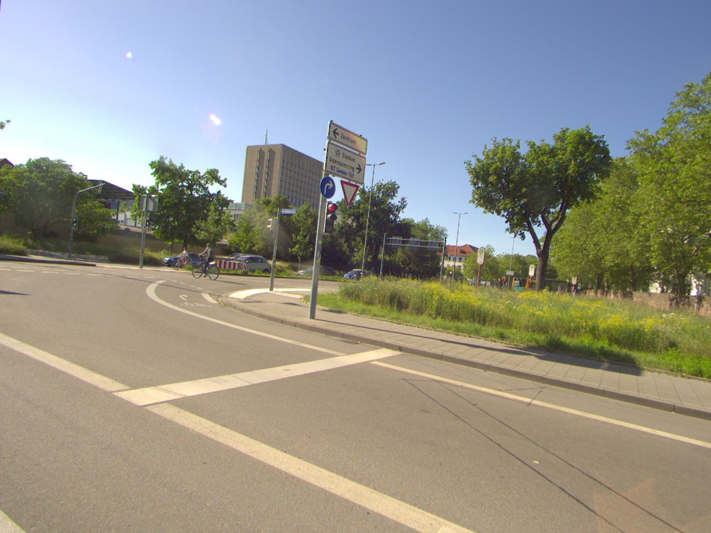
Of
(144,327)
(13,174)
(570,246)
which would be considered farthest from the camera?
(570,246)

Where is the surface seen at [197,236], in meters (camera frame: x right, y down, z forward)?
(-16.38, -2.95, 45.80)

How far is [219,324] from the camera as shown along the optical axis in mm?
10280

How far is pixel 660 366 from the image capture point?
970cm

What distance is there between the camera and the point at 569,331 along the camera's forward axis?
480 inches

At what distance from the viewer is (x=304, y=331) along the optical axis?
10.9m

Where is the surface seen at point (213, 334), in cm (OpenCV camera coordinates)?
(-287, 133, 888)

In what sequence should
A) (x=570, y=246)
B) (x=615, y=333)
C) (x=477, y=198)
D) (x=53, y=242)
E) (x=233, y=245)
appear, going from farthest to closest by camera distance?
(x=233, y=245) → (x=570, y=246) → (x=53, y=242) → (x=477, y=198) → (x=615, y=333)

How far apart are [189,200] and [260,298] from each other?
39.3 m

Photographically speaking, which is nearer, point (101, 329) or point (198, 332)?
point (101, 329)

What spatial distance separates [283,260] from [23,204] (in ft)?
124

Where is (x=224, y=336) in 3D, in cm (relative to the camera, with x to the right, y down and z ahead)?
(-259, 134, 870)

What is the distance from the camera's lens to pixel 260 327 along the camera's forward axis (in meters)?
10.6

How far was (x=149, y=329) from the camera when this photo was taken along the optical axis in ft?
27.8

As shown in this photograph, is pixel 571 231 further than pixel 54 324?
Yes

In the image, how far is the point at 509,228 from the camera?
25676 millimetres

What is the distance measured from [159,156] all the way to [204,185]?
617 centimetres

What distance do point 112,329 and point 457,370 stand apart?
643 cm

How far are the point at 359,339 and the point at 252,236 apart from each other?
184ft

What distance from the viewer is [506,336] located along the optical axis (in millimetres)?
11722

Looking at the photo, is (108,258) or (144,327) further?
(108,258)

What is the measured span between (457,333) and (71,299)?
10.1 m

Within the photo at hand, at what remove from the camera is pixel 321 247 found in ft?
261
